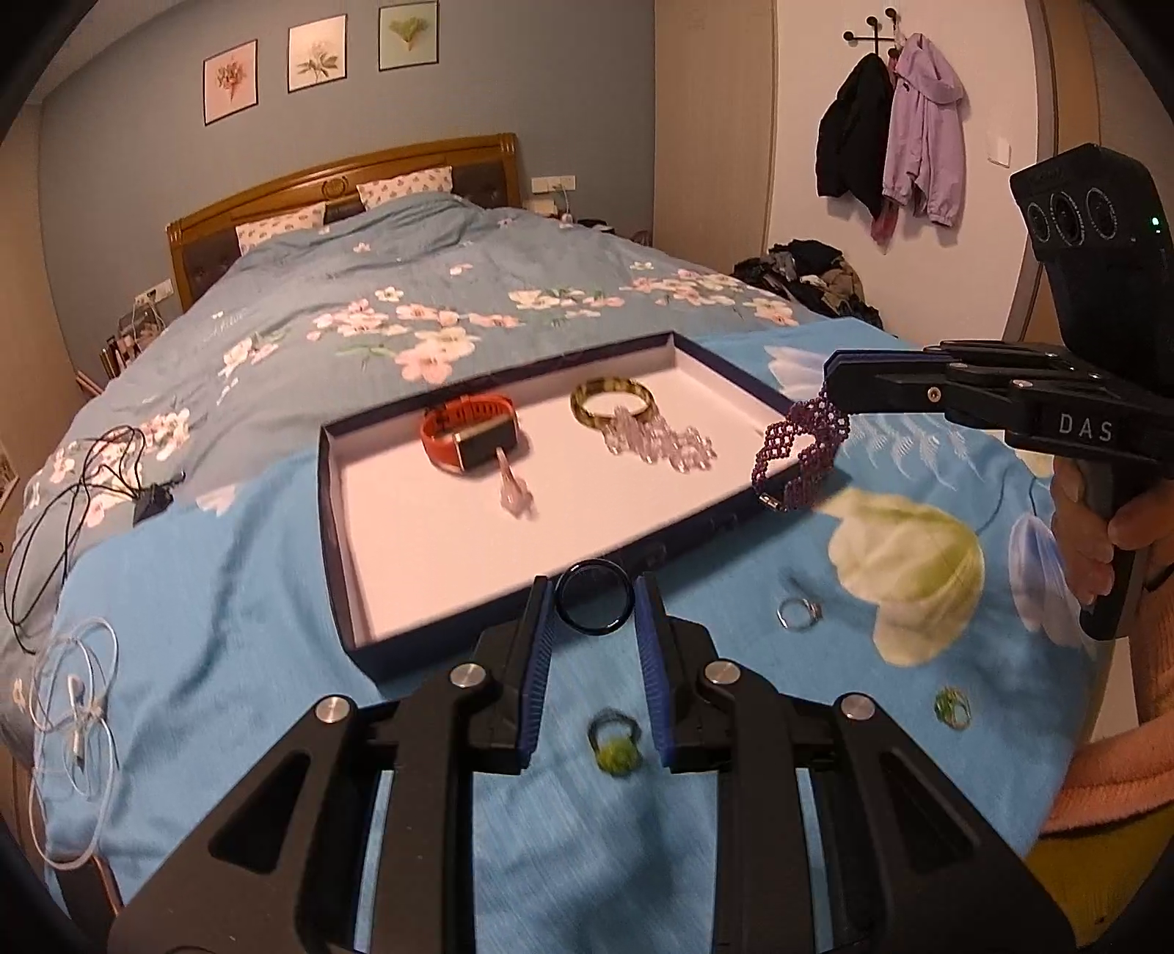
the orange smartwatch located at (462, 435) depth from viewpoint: 26.6 centimeters.
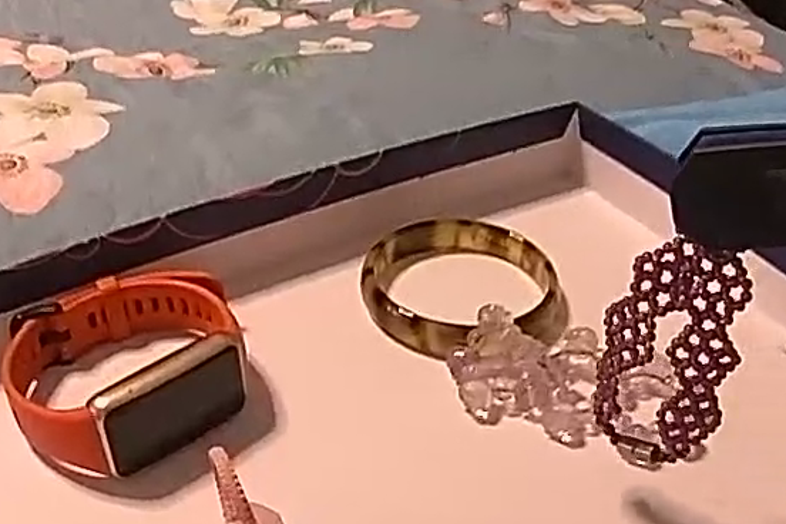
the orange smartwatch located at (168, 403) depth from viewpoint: 21.5 centimeters.
